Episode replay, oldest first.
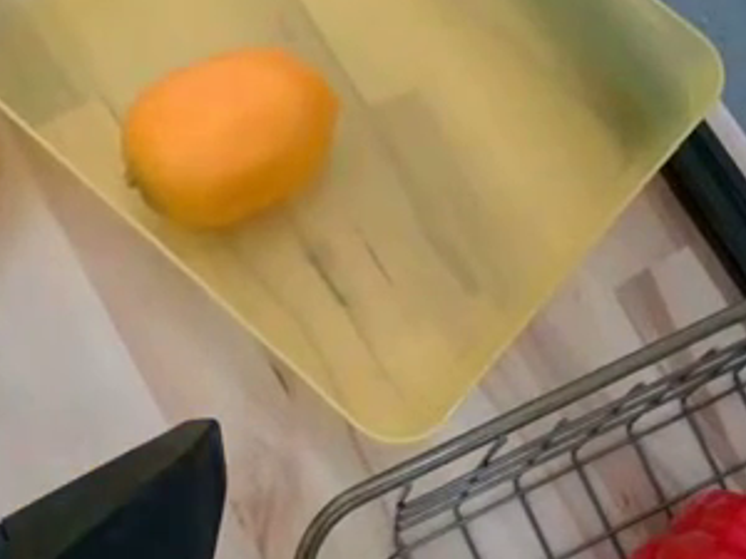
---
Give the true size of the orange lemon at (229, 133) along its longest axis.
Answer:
Approximately 8.1 centimeters.
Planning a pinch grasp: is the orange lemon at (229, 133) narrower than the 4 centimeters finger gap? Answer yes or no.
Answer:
No.
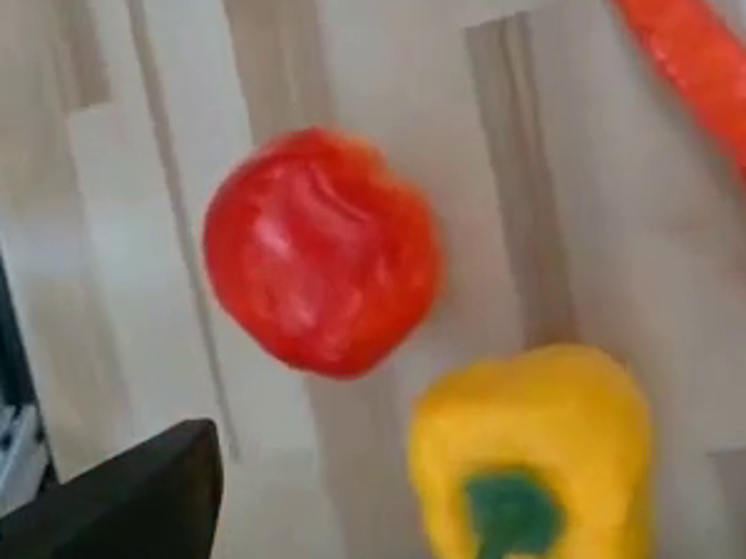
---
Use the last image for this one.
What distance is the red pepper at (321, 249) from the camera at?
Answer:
Approximately 24.4 centimeters.
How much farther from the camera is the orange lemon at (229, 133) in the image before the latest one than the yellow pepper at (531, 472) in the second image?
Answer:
6.4 centimeters.
